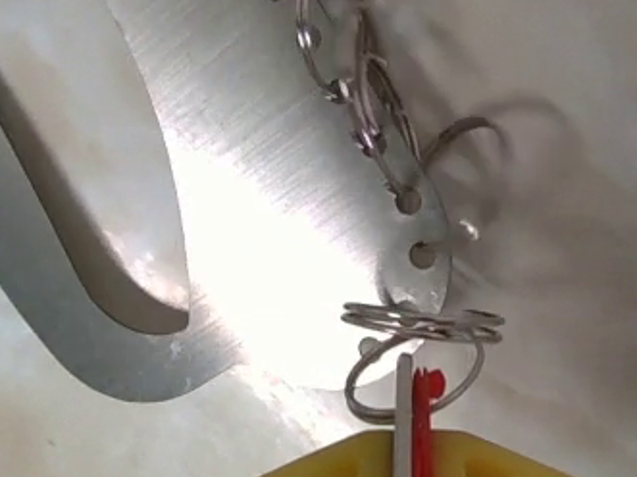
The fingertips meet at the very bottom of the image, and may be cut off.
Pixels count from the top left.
(1) In a straight line, how far is the key located at (x=405, y=420) from the fingertips? Reply in plain English.
Solution: From the fingertips, the distance to the key located at (x=405, y=420) comes to 0.014 m.
